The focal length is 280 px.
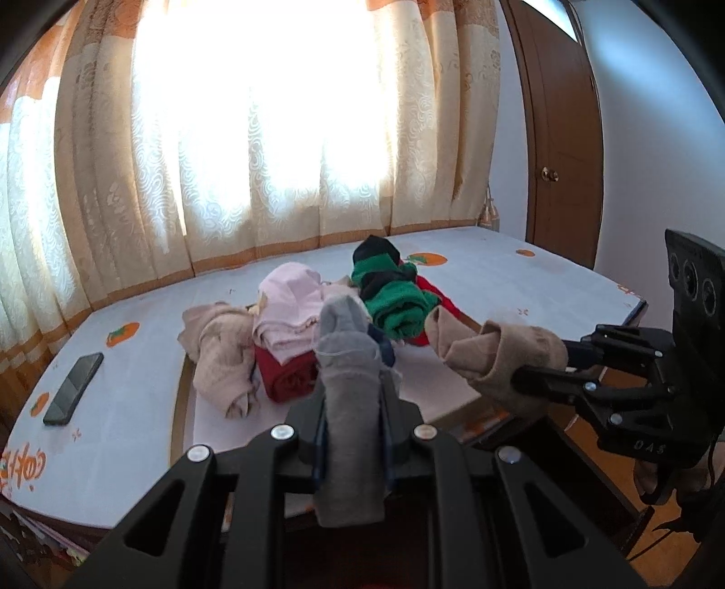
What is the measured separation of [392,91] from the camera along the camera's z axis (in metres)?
0.51

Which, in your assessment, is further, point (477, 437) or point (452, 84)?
point (452, 84)

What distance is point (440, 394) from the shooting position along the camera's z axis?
229mm

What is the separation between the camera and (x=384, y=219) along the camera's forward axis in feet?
2.24

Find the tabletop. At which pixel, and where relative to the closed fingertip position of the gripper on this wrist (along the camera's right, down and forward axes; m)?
(136,399), offset (-0.250, 0.068, 0.102)

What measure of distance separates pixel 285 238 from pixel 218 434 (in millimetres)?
497

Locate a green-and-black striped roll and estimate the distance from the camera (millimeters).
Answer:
(392, 299), 244 millimeters

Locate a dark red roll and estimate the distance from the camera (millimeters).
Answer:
[290,378], 226 millimeters

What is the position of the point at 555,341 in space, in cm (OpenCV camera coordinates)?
(12.1, 1.9, 13.4)

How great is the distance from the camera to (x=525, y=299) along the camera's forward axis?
0.36 m

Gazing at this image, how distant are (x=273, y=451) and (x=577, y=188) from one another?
58.84 inches

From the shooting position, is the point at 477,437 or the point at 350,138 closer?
the point at 477,437

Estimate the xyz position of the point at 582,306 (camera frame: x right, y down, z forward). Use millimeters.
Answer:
(348, -5, 318)

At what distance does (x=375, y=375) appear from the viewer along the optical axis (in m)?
0.10

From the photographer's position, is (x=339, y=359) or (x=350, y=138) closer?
(x=339, y=359)

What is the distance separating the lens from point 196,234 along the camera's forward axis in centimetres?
52.2

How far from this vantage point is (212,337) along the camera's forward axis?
232mm

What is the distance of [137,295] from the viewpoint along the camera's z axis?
52.0cm

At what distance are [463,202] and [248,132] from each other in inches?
23.36

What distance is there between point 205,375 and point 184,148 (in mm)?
488
